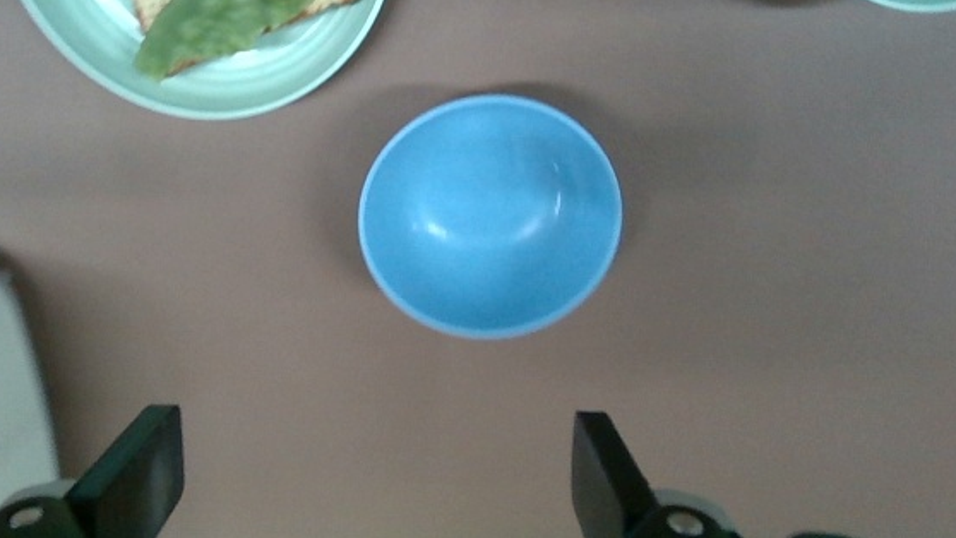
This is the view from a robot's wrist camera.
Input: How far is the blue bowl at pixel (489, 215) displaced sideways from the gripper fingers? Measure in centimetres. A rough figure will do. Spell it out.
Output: five centimetres to the right
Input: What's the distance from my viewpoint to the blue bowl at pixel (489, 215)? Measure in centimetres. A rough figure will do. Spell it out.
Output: thirty-nine centimetres
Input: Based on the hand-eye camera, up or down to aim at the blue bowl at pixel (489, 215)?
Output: up
